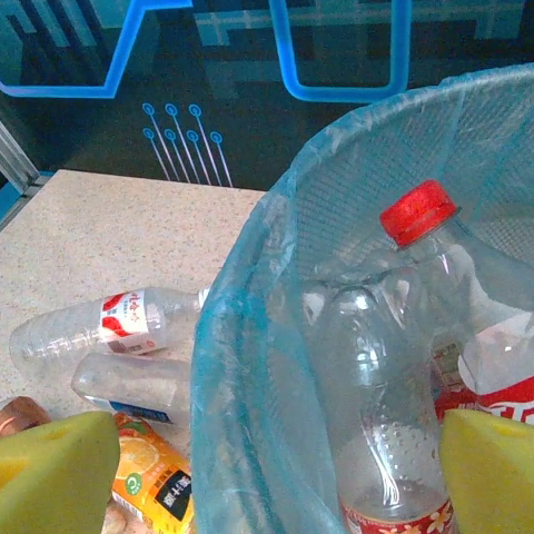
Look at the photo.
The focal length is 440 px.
longest extent of the red cap (inches) = 1.1
width of the red cap (inches) = 0.7
camera proximity the bin vs the red cap = red cap
